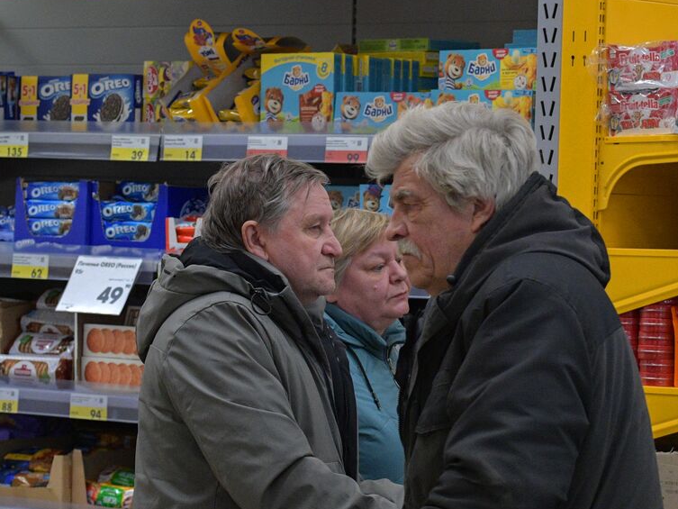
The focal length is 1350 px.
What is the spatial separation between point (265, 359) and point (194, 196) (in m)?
2.08

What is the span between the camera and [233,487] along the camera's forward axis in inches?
85.6

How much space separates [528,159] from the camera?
1.86 metres

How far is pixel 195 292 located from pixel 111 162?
2.68 m

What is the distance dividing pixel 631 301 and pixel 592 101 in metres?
0.51

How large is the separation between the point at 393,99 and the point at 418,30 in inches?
36.8

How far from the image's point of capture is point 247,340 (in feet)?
7.38

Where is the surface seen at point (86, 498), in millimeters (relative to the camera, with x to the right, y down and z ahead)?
(-796, 770, 4236)

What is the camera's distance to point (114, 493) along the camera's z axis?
418 cm

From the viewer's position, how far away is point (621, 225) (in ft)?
11.6

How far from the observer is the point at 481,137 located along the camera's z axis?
6.02ft

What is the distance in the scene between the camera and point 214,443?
2178 millimetres

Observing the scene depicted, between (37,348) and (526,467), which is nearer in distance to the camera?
(526,467)

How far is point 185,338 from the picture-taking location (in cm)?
226

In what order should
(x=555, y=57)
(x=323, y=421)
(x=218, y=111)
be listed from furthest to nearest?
(x=218, y=111) > (x=555, y=57) > (x=323, y=421)

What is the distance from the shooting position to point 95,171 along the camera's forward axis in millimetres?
4972

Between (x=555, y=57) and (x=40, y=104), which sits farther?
(x=40, y=104)

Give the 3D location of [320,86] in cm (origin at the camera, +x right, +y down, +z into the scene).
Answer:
(-5, -48, 383)

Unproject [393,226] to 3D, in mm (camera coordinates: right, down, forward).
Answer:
(78, -40, 1910)

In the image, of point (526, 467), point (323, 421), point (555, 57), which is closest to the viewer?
point (526, 467)

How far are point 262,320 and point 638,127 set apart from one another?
4.59ft

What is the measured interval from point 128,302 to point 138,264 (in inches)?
16.0
